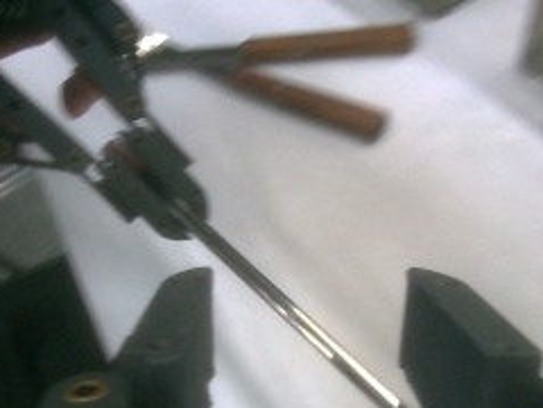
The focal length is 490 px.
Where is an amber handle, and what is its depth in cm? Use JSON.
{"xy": [372, 39], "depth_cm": 26.9}
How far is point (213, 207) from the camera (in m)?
0.24
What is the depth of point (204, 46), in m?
0.31
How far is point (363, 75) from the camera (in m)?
0.27
